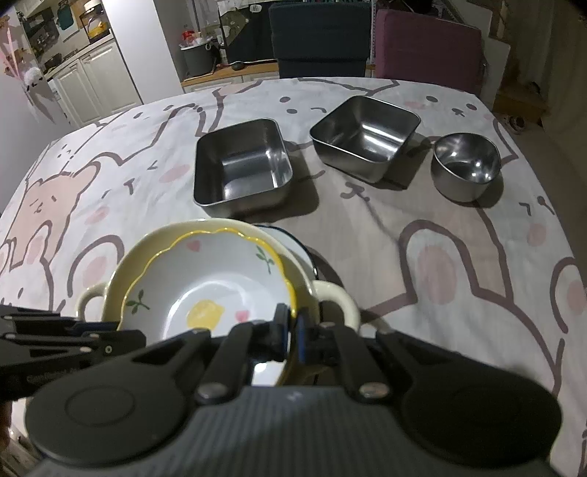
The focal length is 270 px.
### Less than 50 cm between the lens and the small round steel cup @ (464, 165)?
yes

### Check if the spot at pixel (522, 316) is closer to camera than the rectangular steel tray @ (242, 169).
yes

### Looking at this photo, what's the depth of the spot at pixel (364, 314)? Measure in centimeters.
Roughly 23 cm from the viewpoint.

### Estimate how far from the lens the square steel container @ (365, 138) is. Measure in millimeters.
About 356 mm from the camera.

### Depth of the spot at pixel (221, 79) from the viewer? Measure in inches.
It's roughly 70 in from the lens.

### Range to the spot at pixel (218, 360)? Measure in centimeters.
That's 7 cm.

